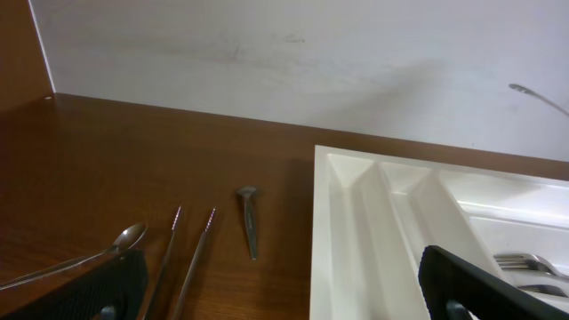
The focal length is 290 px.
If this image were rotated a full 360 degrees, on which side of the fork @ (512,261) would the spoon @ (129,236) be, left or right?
left
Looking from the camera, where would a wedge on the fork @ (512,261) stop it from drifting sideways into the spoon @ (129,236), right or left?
left
